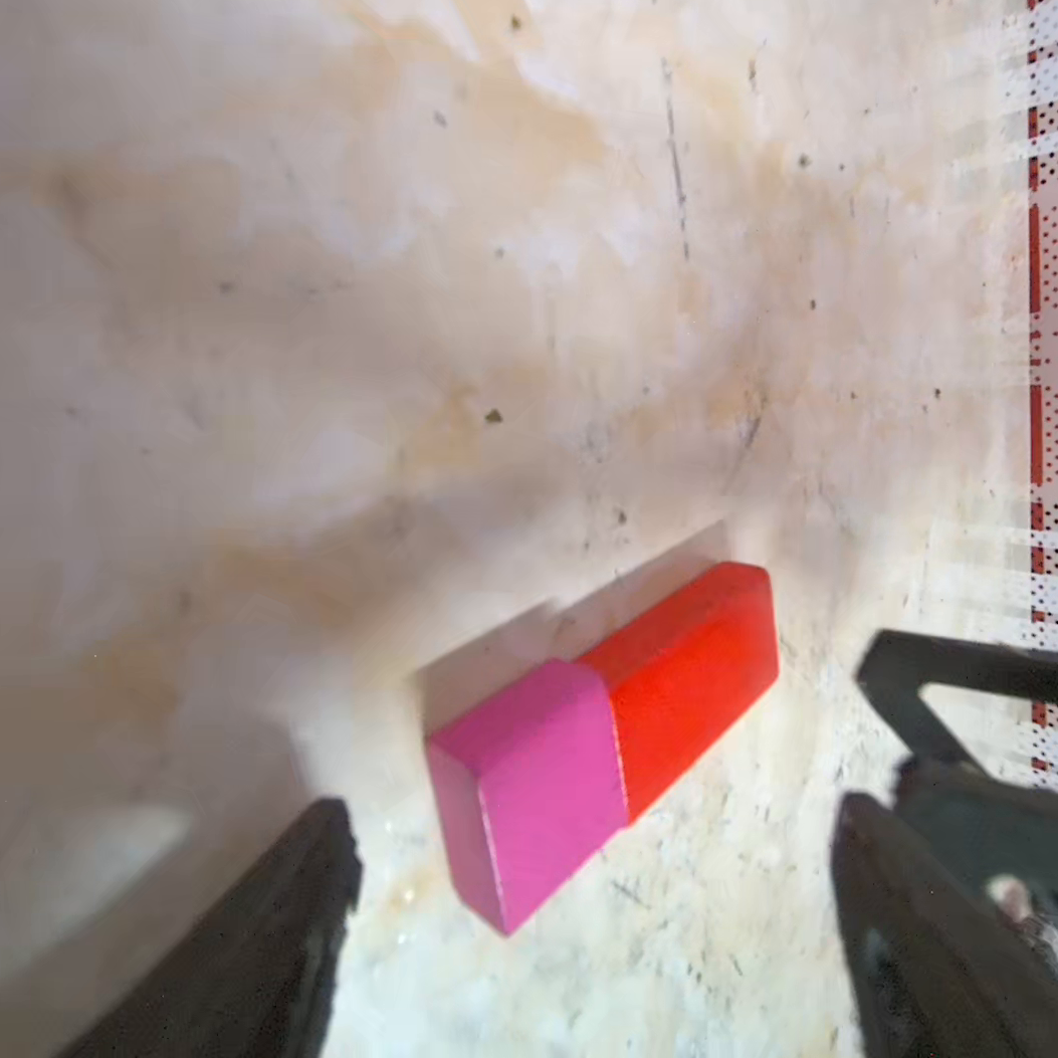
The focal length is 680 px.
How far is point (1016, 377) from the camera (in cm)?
40.0
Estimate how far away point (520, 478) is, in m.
0.127
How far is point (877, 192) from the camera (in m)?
0.249
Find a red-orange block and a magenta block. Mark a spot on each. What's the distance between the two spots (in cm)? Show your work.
Red-orange block: at (688, 666), depth ~ 14.3 cm
Magenta block: at (527, 779), depth ~ 11.1 cm
Offset across the image ~ 3.2 cm
Depth offset = 14.3 - 11.1 = 3.2 cm
Total distance = sqrt(offset across the image**2 + depth offset**2) = sqrt(3.2**2 + 3.2**2) = 4.5 cm
